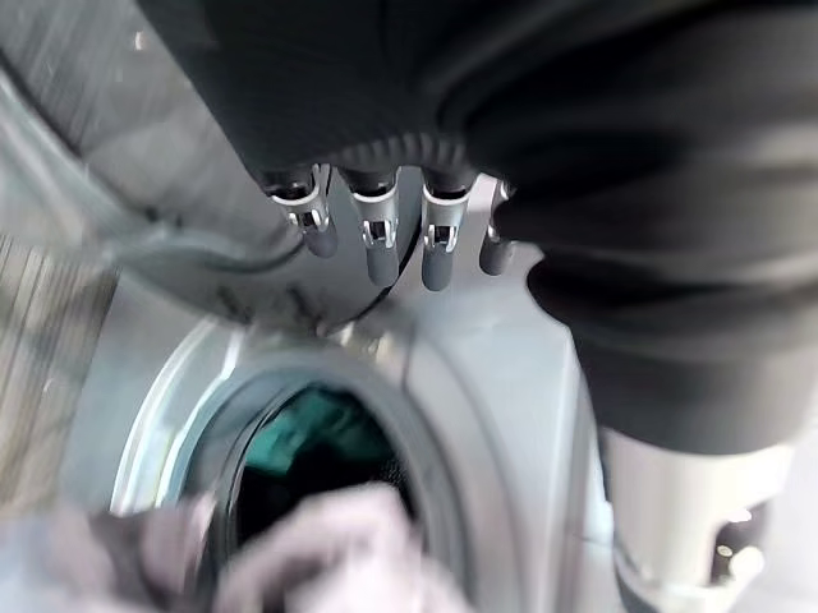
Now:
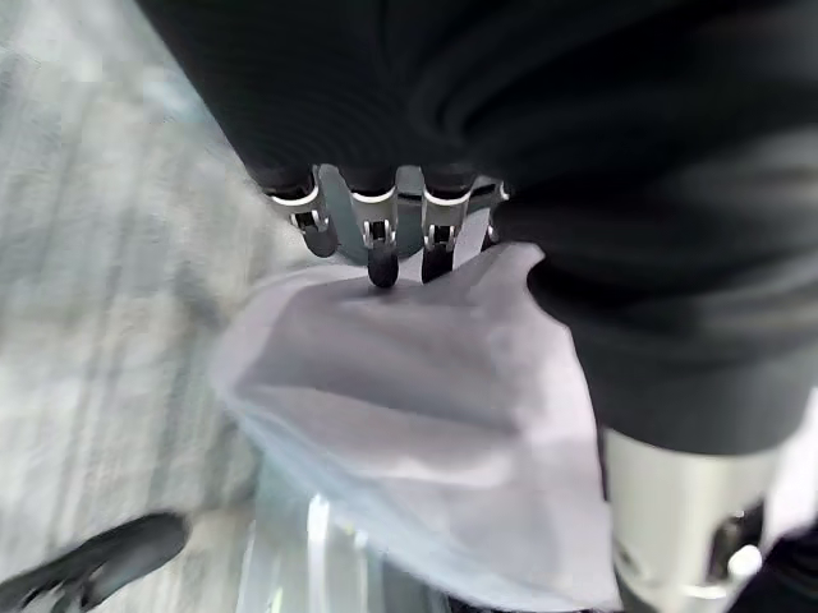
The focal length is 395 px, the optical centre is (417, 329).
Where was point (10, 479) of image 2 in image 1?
out of view
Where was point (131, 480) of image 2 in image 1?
out of view
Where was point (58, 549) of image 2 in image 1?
out of view
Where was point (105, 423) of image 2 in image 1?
out of view
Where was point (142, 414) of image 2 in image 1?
out of view
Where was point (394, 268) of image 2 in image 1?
on the gripper
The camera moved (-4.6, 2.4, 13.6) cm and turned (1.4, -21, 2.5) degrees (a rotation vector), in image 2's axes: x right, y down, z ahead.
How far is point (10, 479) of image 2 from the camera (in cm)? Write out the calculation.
Same point in image 1: out of view, so can't triangulate
Depth by eye ≈ 37.0 cm
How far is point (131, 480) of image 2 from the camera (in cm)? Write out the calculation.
Same point in image 1: out of view, so can't triangulate
Depth by eye ≈ 42.7 cm
